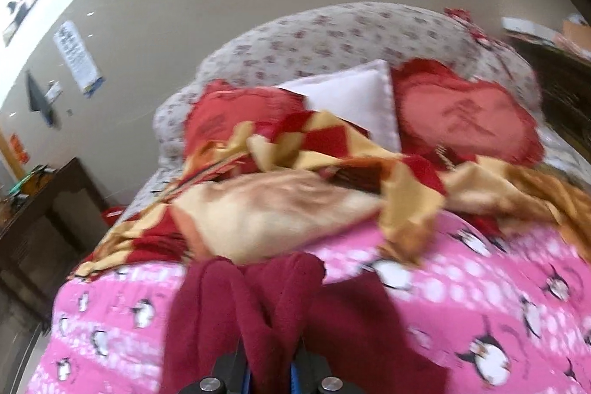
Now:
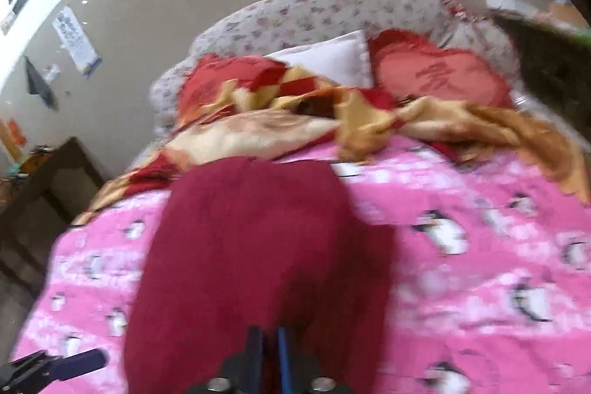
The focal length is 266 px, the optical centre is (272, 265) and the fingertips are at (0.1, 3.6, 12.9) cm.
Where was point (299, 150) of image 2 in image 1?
[334, 235]
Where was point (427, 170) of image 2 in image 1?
[479, 279]
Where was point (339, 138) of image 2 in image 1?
[381, 224]
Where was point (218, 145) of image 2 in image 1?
[240, 227]
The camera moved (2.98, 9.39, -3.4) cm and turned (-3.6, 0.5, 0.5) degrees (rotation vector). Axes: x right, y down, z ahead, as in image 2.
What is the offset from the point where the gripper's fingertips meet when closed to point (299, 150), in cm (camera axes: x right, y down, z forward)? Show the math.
Match in image 1: (334, 235)
Lens distortion: too large to triangulate
Depth by eye ~ 31.0 cm
Right of the camera ~ 3.4 cm
Down from the camera ~ -14.5 cm
From the fingertips = (right, down, depth) - fingertips = (3.4, -14.5, 31.0) - (0.1, 3.6, 12.9) = (3.3, -18.1, 18.1) cm
Between the fingers? no
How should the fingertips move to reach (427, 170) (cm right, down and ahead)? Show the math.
Match in image 1: (479, 279)
Lens distortion: too large to triangulate
Depth by eye ~ 22.0 cm
Right of the camera ~ 15.5 cm
Down from the camera ~ -9.5 cm
From the fingertips = (right, down, depth) - fingertips = (15.5, -9.5, 22.0) - (0.1, 3.6, 12.9) = (15.4, -13.1, 9.1) cm
Between the fingers? no
